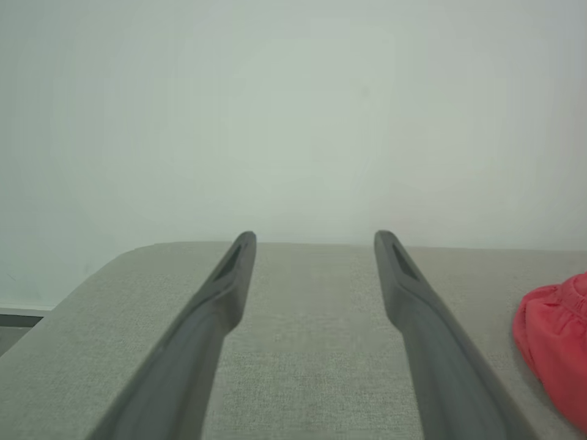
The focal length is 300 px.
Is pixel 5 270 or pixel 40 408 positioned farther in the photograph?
pixel 5 270

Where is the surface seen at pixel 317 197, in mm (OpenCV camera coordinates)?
(53, -47, 630)

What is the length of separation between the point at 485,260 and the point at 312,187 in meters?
0.340

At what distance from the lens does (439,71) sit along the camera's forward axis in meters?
0.540

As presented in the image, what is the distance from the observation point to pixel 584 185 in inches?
23.40

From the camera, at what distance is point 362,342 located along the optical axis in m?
0.284

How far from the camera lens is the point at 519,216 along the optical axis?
62.5 cm

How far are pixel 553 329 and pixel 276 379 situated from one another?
252 mm

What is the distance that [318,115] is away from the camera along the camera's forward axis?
1.891 ft

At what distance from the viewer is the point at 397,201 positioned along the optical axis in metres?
0.626

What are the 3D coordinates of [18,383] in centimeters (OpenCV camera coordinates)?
(-24.9, 14.8, 26.5)

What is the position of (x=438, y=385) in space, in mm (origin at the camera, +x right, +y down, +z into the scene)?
(33, 38, 63)

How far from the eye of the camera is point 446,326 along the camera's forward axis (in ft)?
0.234

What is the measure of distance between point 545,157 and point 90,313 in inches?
32.59

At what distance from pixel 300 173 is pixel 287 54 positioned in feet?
0.708

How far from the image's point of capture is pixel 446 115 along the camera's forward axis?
1.853ft

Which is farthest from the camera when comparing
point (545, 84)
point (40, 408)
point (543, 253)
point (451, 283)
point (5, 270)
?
point (5, 270)

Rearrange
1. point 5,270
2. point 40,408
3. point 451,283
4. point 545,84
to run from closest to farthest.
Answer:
point 40,408 → point 451,283 → point 545,84 → point 5,270

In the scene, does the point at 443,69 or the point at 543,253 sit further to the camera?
the point at 443,69

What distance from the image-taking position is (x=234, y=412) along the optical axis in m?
0.227

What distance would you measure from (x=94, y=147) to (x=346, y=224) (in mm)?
539

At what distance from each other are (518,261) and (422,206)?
8.65 inches

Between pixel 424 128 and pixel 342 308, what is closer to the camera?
pixel 342 308
